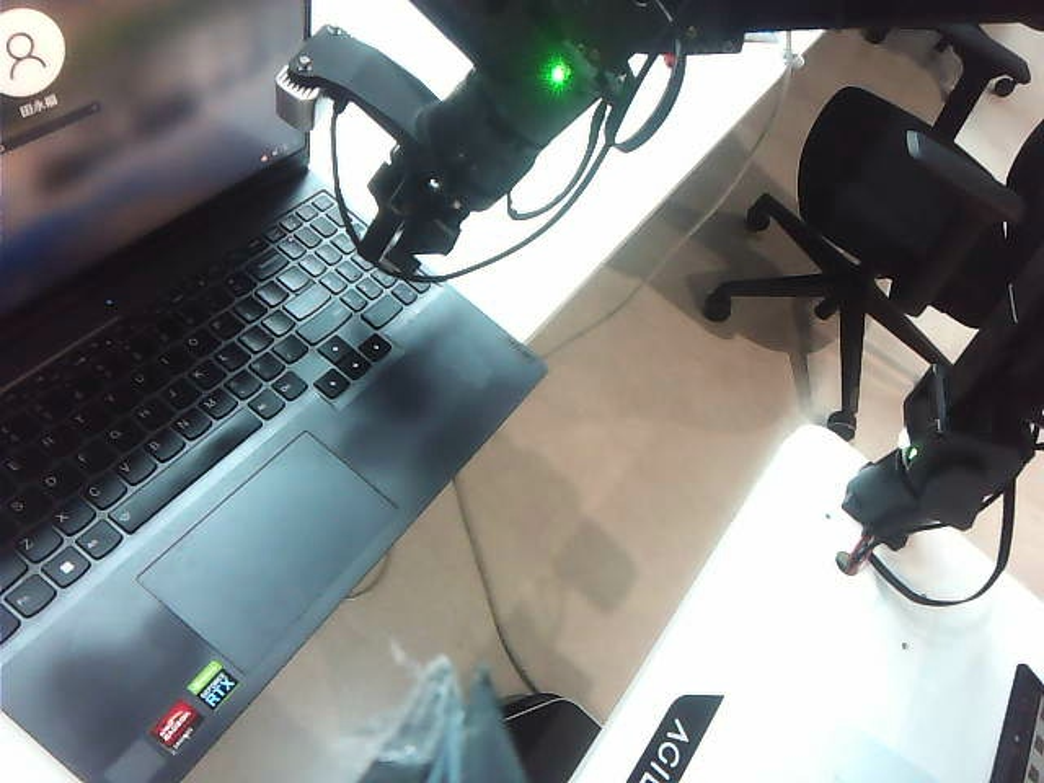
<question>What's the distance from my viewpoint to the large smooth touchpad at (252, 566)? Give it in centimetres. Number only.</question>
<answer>40.3</answer>
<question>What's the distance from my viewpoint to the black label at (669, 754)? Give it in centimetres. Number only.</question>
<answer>45.0</answer>
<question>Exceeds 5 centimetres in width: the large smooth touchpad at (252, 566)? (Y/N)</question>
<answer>Y.</answer>
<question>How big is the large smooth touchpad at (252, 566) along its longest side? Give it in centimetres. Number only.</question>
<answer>11.9</answer>
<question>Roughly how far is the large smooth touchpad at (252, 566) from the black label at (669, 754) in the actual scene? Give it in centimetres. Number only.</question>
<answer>27.0</answer>
